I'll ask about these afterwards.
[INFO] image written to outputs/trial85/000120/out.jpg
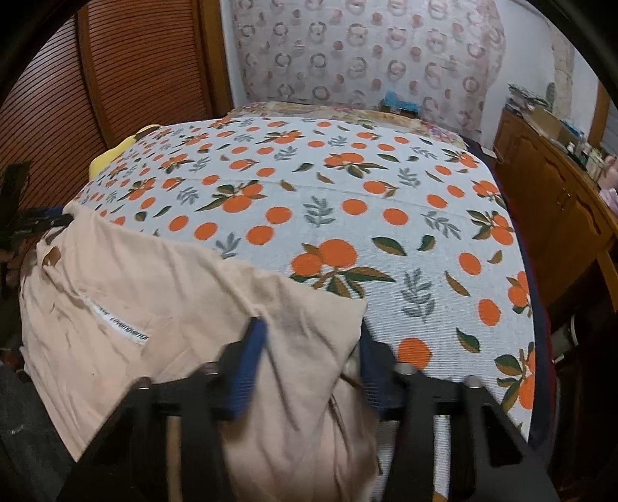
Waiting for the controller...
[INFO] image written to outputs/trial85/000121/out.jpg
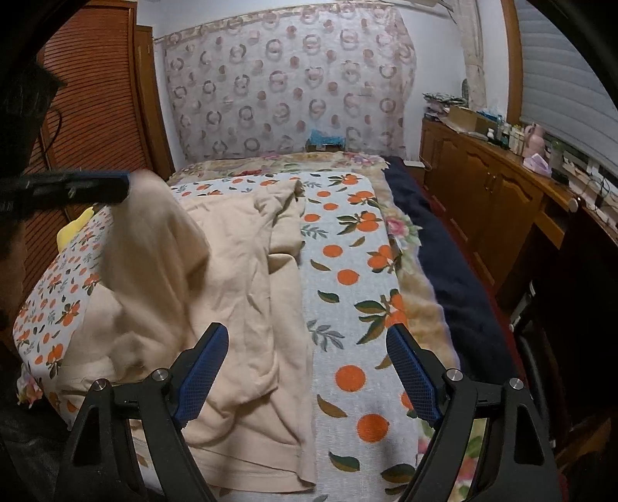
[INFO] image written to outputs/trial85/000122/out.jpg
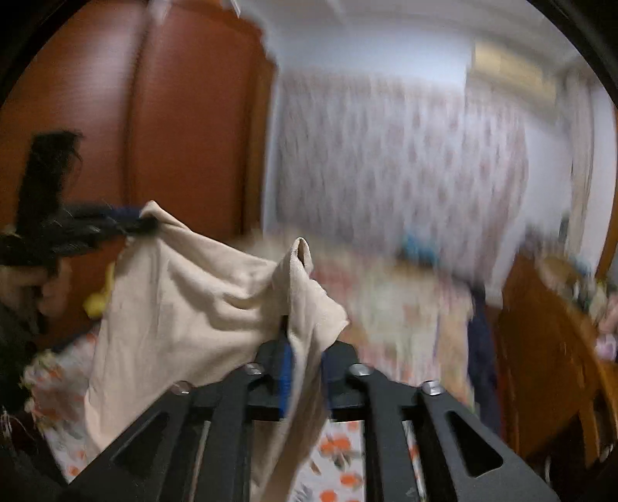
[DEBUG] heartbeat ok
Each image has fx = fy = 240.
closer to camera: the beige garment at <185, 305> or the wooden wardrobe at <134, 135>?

The beige garment, it seems.

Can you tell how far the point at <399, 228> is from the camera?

Close to 1907 mm.

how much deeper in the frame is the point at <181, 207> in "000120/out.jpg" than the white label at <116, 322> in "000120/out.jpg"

The point at <181, 207> in "000120/out.jpg" sits 71 mm further back.

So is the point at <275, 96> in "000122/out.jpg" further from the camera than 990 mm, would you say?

yep

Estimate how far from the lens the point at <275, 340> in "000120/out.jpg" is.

The camera is 110 mm from the point at <275, 340> in "000120/out.jpg".

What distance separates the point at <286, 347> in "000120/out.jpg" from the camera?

About 108 mm.

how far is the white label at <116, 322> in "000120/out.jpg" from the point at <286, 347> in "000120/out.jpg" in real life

It's about 117 mm.

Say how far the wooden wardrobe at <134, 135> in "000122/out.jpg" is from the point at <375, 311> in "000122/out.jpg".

It comes to 1221 mm.

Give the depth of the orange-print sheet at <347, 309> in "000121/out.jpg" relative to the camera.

It's roughly 205 mm from the lens.

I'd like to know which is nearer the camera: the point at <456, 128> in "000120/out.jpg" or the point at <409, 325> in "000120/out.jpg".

The point at <409, 325> in "000120/out.jpg" is nearer the lens.

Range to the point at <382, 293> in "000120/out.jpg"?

Estimated at 134 mm.

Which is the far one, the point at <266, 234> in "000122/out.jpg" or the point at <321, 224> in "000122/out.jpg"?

The more distant is the point at <321, 224> in "000122/out.jpg".

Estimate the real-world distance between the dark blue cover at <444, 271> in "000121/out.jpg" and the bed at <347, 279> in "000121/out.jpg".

My estimate is 502 mm.

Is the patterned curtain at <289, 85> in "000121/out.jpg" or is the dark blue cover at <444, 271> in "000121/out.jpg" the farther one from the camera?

The patterned curtain is further.

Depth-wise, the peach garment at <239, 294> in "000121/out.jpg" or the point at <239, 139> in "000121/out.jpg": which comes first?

The peach garment at <239, 294> in "000121/out.jpg" is nearer.

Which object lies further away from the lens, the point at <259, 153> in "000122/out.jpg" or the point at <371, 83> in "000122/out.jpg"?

It would be the point at <259, 153> in "000122/out.jpg".

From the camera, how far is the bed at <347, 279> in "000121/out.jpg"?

Somewhere near 229 mm.

